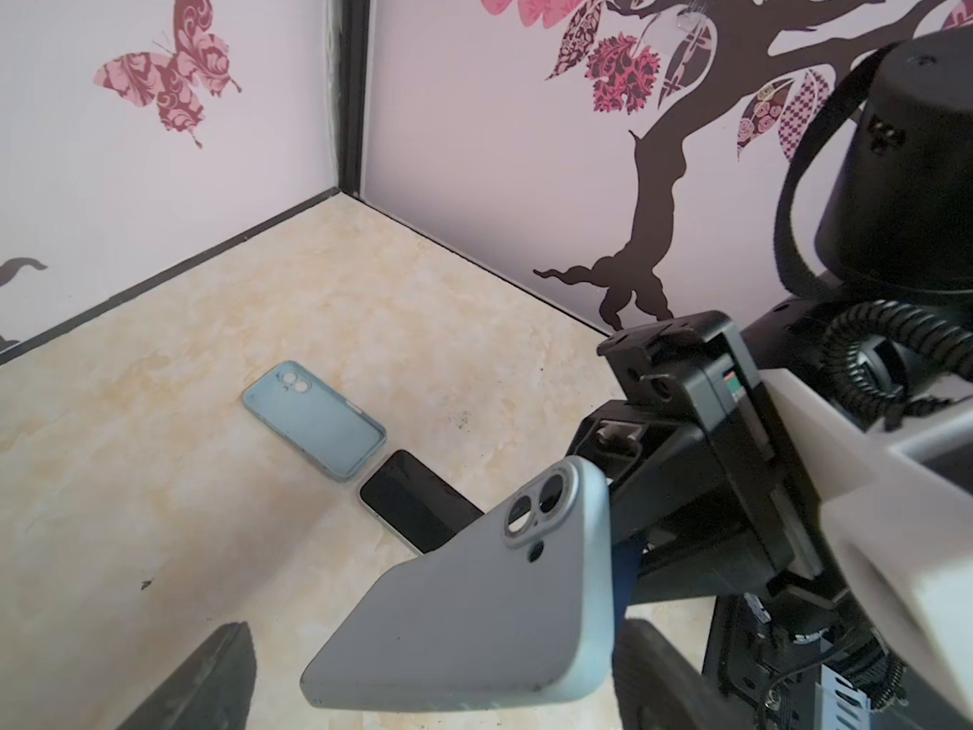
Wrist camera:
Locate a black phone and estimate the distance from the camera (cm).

(416, 500), 46.4 centimeters

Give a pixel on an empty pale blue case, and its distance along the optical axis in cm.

(314, 420), 51.2 centimeters

